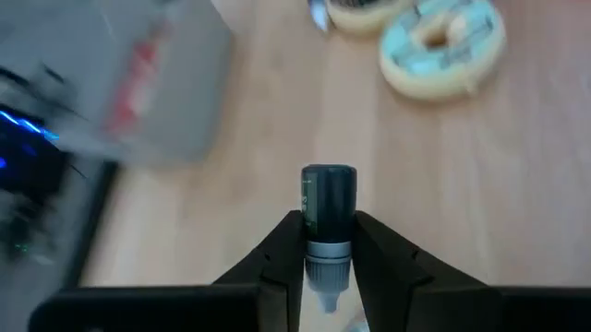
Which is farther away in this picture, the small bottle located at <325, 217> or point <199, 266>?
point <199, 266>
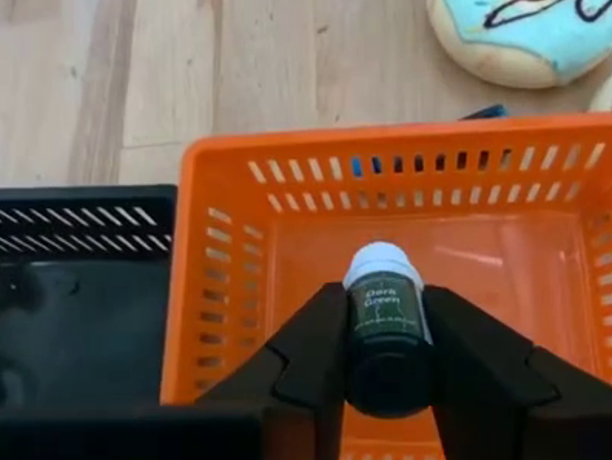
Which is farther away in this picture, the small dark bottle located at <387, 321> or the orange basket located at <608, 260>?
the orange basket
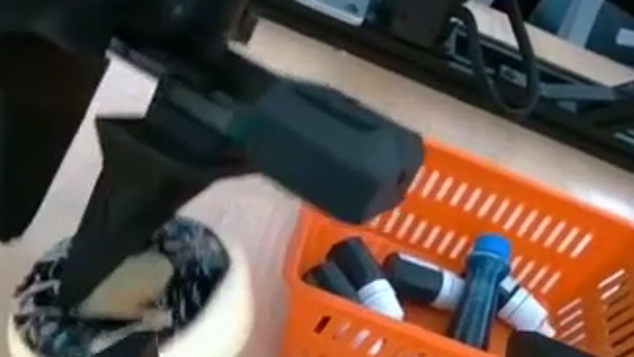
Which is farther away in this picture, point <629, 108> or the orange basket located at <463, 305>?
point <629, 108>
